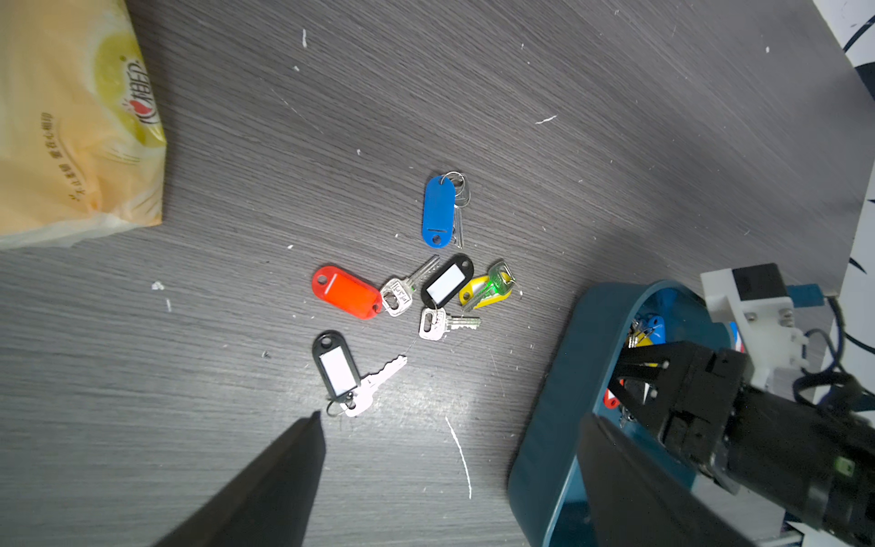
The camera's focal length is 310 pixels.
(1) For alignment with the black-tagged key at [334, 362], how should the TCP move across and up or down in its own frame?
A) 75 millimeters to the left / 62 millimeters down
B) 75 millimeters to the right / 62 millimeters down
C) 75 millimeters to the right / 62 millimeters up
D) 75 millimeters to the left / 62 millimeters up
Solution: A)
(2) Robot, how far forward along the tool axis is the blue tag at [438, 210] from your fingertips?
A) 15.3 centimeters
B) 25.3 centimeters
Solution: A)
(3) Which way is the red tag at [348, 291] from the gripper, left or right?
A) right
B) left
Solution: B)
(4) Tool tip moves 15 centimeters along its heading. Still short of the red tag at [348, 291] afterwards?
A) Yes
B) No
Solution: B)
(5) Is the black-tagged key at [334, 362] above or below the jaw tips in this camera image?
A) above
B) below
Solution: A)
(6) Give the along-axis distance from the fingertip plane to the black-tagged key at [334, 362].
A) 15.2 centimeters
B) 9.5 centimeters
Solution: B)
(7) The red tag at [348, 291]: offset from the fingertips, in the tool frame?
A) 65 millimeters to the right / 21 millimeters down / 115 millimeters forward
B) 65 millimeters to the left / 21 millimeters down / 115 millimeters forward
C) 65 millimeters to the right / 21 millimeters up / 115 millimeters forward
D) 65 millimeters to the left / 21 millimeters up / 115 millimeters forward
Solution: B)
